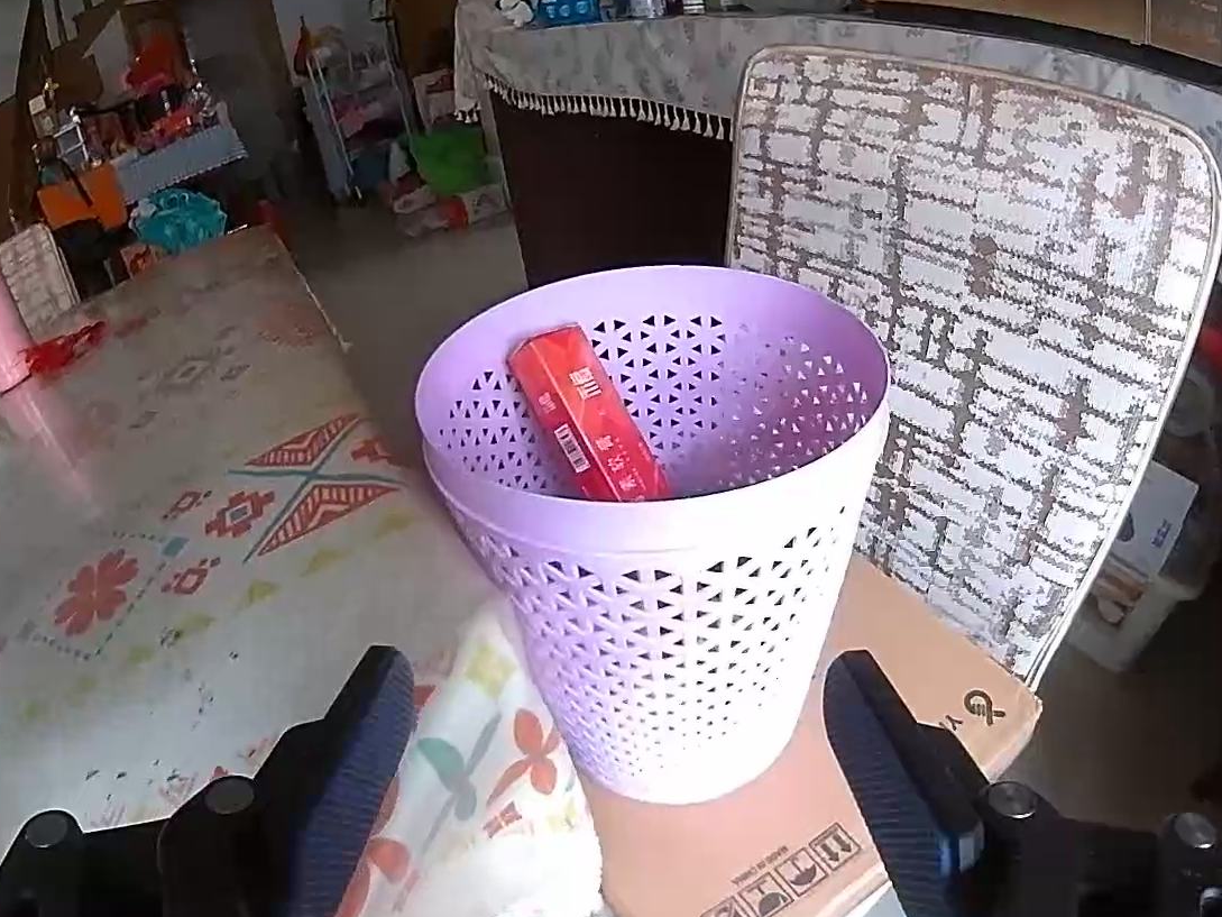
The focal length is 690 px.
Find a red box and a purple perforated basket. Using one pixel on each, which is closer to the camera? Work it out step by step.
Red box: pixel (563, 381), depth: about 34.9 cm
Purple perforated basket: pixel (676, 623), depth: about 25.4 cm
Depths: 25.4 < 34.9
Answer: purple perforated basket
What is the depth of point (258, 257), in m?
0.615
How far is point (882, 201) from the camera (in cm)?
45.9
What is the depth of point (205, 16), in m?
3.316
